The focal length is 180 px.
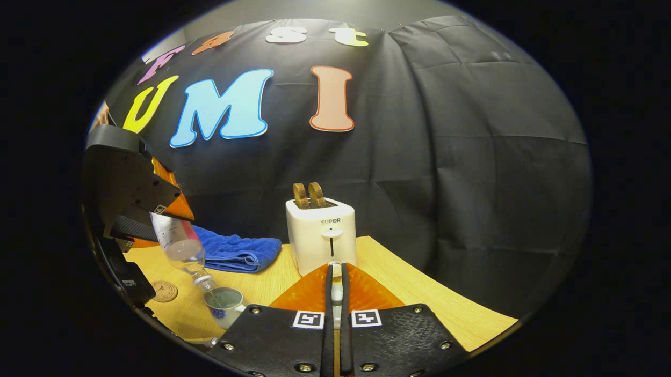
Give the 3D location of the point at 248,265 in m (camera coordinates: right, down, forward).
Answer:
(-0.198, 0.197, 0.318)

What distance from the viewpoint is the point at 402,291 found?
23.9 centimetres

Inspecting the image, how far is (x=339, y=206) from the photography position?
34.9 cm

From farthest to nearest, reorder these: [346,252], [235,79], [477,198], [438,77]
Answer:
[438,77] > [235,79] > [477,198] > [346,252]

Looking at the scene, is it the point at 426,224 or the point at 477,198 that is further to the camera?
the point at 426,224

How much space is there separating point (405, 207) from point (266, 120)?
0.547 meters

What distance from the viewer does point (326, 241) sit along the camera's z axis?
29.7cm

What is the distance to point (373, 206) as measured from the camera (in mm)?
586

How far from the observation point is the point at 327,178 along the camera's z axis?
54.4cm

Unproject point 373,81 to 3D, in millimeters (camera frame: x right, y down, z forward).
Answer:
(154, -499, 567)

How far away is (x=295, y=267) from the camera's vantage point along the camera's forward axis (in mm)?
368

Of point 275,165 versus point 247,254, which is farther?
point 275,165

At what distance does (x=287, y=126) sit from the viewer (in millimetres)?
482

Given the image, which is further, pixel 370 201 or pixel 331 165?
pixel 370 201

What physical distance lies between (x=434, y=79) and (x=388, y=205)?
1.928ft

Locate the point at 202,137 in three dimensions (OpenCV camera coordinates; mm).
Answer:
(-409, -181, 390)

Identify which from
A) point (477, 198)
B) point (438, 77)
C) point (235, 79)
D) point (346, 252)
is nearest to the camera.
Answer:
point (346, 252)

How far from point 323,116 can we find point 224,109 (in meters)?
0.330

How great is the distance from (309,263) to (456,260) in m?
0.441

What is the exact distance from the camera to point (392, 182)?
0.554m

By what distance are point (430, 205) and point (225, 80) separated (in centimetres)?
85.3

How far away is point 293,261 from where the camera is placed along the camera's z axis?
395mm

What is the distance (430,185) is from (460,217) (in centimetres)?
15.2
